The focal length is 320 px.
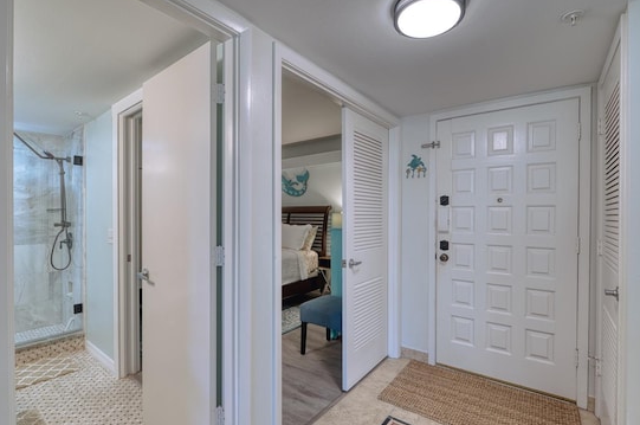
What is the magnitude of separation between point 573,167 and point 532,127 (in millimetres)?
385

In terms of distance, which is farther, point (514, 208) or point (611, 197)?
point (514, 208)

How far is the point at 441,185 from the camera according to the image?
2641mm

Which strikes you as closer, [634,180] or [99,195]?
[634,180]

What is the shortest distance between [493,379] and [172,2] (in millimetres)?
3030

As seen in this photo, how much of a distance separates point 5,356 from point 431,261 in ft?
8.44

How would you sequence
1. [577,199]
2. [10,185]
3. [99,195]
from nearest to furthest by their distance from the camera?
[10,185] → [577,199] → [99,195]

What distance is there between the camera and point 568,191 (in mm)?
2177

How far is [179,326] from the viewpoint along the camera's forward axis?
1589mm

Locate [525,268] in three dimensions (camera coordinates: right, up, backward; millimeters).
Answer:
(1509, -410, -2306)

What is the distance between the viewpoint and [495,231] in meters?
2.41

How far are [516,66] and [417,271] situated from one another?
166 centimetres

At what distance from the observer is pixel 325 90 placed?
198cm

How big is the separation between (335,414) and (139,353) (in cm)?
166

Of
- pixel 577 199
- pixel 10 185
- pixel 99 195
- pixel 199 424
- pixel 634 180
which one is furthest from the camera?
pixel 99 195

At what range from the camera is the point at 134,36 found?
159cm

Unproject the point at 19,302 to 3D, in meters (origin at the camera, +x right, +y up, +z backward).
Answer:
(-2.94, -0.88, -3.06)

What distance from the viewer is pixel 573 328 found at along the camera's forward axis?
7.01ft

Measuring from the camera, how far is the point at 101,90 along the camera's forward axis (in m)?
2.23

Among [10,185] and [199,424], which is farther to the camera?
[199,424]

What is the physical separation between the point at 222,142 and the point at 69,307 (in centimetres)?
305

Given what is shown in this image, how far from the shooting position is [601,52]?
170 cm

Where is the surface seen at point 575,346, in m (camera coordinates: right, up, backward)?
(1.74, -0.91, -2.12)
